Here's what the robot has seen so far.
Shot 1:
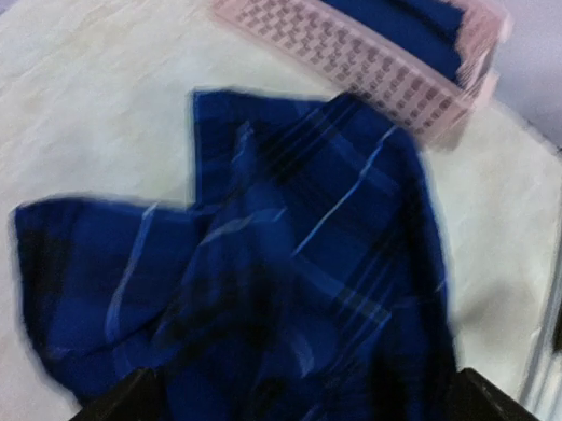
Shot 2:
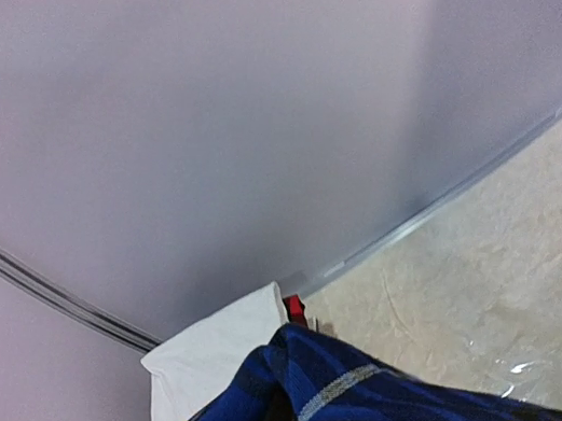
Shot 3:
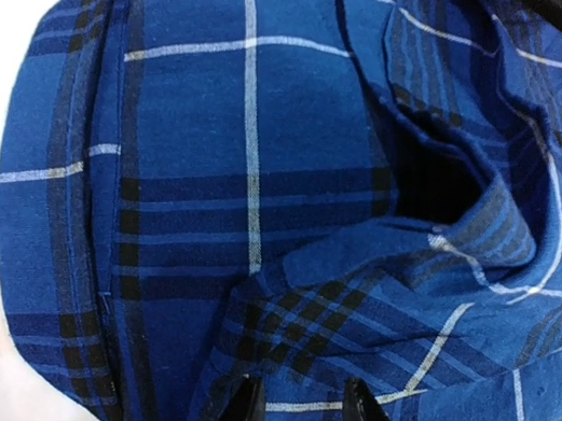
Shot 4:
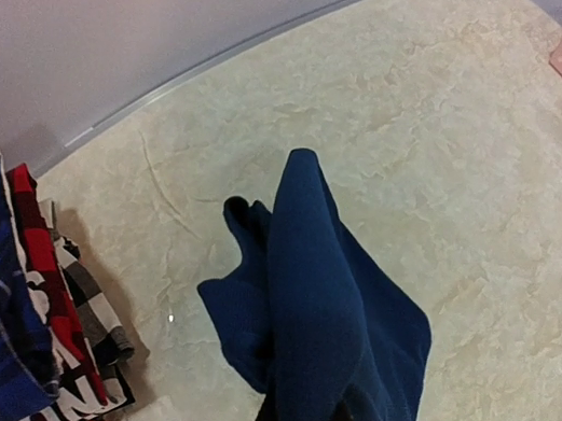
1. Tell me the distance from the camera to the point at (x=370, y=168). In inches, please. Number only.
14.6
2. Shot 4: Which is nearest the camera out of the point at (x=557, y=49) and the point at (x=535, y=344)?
point at (x=535, y=344)
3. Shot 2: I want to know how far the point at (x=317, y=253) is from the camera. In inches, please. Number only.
24.2
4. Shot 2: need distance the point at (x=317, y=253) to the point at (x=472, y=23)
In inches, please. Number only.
17.1
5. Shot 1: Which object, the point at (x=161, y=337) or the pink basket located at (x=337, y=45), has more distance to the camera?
pink basket located at (x=337, y=45)
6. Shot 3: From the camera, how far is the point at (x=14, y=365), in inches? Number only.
4.2
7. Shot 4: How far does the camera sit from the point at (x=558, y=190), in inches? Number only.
13.7
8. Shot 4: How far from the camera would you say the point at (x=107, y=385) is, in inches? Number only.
10.3
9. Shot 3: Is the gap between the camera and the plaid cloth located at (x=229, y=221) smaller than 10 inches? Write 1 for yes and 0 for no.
1
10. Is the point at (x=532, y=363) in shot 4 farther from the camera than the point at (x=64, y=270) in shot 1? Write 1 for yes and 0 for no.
1
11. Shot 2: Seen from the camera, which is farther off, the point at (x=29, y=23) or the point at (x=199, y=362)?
point at (x=199, y=362)
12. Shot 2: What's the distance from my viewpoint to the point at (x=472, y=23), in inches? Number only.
15.7
